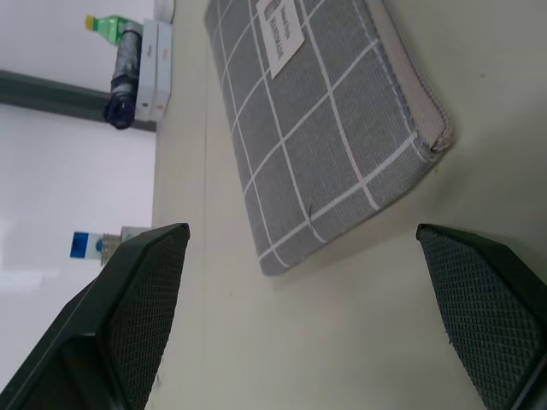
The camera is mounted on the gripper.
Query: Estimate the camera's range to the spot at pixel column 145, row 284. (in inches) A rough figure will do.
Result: 3 inches.
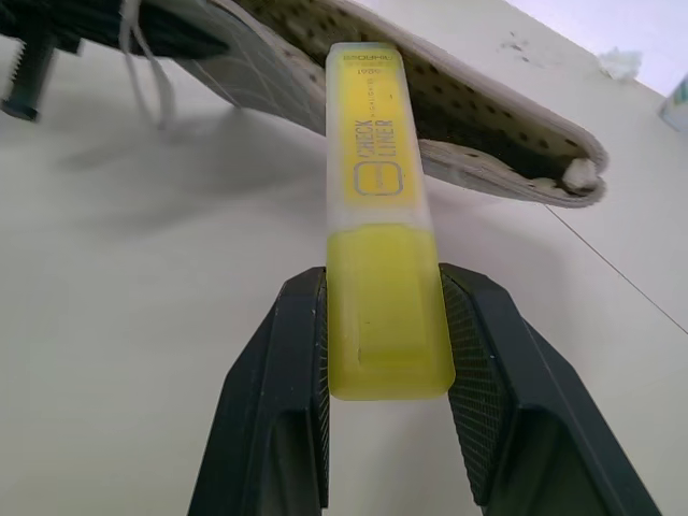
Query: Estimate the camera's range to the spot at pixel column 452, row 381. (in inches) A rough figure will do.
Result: 3 inches.
